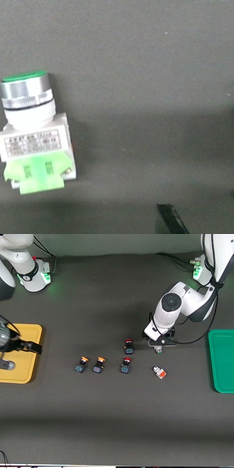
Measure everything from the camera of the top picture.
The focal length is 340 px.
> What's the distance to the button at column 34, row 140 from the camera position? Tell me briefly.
Roughly 0.173 metres.
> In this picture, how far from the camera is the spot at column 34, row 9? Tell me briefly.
Estimated at 0.183 metres.
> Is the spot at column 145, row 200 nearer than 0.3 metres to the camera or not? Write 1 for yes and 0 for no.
1
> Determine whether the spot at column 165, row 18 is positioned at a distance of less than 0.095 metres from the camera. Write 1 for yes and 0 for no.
0
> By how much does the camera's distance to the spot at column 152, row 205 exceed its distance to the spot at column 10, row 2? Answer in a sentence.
The spot at column 152, row 205 sits 0.041 metres further back.
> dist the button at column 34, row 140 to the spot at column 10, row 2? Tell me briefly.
Estimated: 0.078 metres.
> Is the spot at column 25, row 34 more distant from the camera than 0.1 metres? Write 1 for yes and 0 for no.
1
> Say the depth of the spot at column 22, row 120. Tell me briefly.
0.172 metres or so.
